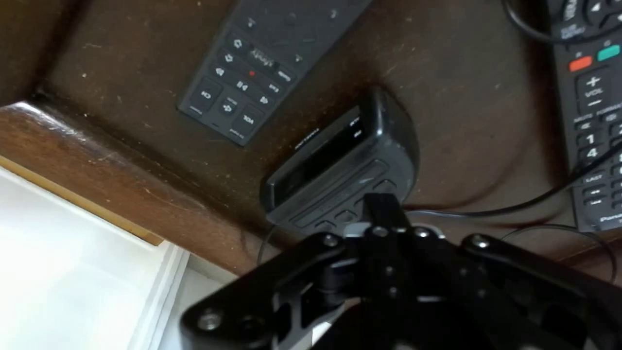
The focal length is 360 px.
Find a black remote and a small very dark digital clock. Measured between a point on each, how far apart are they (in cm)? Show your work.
Black remote: at (279, 33), depth ≈ 15.8 cm
Small very dark digital clock: at (355, 159), depth ≈ 17.9 cm
Offset in the image plane ≈ 6.6 cm
Depth offset = 17.9 - 15.8 = 2.1 cm
Distance = √(offset in the image plane² + depth offset²) = √(6.6² + 2.1²) = 6.9 cm
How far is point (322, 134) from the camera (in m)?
0.197
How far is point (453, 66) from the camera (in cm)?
18.8
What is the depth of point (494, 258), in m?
0.112
